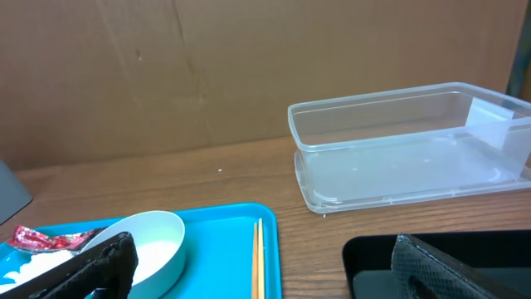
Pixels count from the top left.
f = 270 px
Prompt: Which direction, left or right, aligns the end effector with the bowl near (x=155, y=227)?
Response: Left

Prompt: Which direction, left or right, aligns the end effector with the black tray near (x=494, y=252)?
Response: Right

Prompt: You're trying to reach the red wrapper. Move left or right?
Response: Left

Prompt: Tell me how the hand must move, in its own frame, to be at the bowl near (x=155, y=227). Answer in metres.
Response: Left by 0.144 m, down by 0.172 m, forward by 0.208 m

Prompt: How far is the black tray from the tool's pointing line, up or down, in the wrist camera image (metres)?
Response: Down by 0.125 m

